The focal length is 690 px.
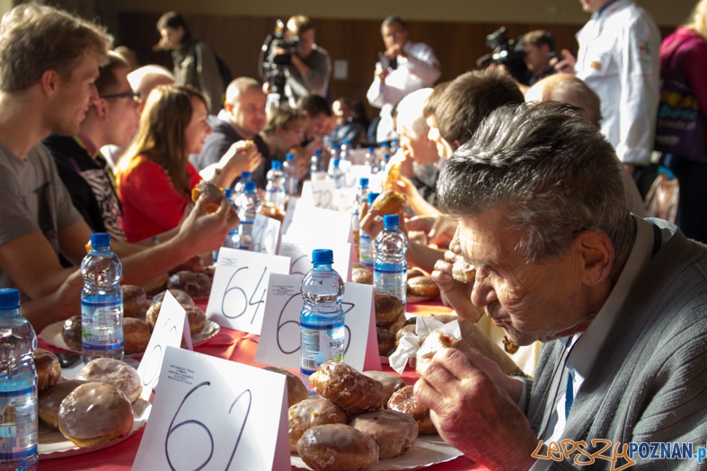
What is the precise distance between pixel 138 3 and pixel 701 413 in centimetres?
1298

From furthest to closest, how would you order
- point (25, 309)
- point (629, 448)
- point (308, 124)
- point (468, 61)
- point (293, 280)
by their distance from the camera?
point (468, 61), point (308, 124), point (25, 309), point (293, 280), point (629, 448)

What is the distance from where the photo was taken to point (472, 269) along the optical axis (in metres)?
1.76

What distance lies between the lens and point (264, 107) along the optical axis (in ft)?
17.6

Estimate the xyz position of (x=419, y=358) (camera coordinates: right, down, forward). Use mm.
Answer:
(119, 223, 1252)

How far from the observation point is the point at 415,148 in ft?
12.5

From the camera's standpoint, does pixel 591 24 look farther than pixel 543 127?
Yes

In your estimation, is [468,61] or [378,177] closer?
[378,177]

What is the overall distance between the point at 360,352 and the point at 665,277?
0.70 metres

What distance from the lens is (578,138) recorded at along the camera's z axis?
3.50 ft

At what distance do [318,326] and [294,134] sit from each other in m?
4.51

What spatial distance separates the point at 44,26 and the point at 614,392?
214cm

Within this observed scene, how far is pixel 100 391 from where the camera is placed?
1.23 meters

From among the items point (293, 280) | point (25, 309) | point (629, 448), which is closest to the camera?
point (629, 448)

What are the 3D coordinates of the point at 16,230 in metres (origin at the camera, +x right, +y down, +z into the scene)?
(-1.06, -0.02, 2.17)

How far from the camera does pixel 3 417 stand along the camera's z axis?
3.47ft

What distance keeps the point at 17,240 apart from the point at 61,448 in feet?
3.87

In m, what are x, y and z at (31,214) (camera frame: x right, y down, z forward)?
(-1.14, -0.08, 2.45)

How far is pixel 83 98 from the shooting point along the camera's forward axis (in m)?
2.47

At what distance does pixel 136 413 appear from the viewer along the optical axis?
132cm

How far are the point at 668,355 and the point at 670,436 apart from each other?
11 centimetres

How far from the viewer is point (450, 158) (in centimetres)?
118
